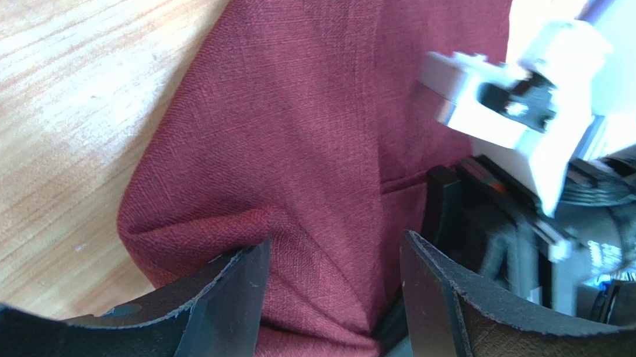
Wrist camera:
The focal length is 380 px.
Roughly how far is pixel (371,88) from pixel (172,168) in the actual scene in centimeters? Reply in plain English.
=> I get 10.6 cm.
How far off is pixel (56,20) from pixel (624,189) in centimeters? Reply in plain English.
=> Just about 23.1 cm.
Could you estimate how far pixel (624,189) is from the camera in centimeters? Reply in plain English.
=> Its depth is about 16.8 cm.
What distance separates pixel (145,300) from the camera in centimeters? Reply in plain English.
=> Estimated at 8.2 cm.
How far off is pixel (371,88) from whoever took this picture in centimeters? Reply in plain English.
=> That's 19.2 cm.
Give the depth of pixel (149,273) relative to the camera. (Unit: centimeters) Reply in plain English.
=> Approximately 13.1 cm.
